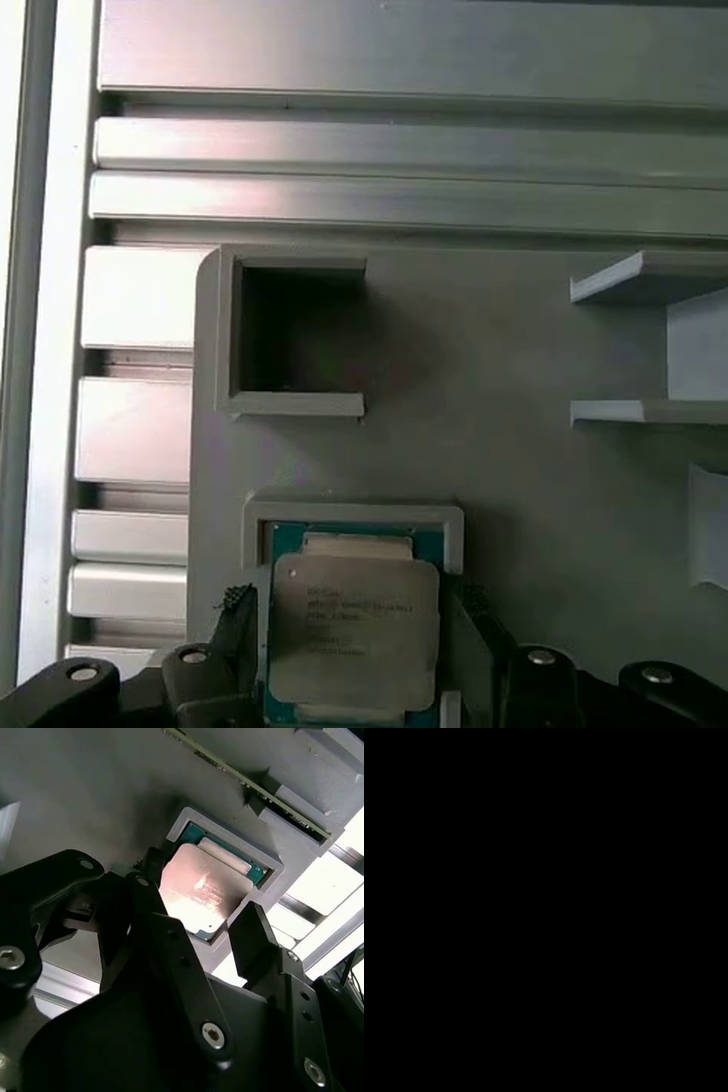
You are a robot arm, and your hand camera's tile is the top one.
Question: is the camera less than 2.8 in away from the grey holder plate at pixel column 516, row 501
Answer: no

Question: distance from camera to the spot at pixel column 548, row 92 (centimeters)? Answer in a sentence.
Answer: Along the camera's viewing axis, the spot at pixel column 548, row 92 is 18.5 cm out.

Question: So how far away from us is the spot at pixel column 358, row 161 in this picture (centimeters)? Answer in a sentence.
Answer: The distance between the lens and the spot at pixel column 358, row 161 is 18.3 cm.

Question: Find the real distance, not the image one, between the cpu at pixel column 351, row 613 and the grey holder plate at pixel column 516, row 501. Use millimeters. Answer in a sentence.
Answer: Between the cpu at pixel column 351, row 613 and the grey holder plate at pixel column 516, row 501, the distance is 56 mm.

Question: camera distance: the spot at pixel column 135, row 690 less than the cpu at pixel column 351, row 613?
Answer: yes

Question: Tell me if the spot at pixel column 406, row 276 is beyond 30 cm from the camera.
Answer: no

